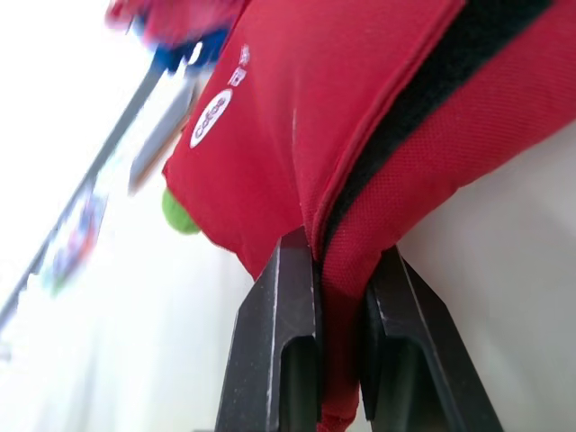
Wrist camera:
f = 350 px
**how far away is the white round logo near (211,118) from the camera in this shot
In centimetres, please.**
17 cm

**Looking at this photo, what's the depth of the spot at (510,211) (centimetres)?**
10 cm

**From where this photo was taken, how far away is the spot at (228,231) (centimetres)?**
14 cm

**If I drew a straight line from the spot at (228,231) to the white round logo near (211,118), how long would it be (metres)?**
0.07 m

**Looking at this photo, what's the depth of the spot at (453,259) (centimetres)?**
11 cm

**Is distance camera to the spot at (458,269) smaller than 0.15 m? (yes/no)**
yes

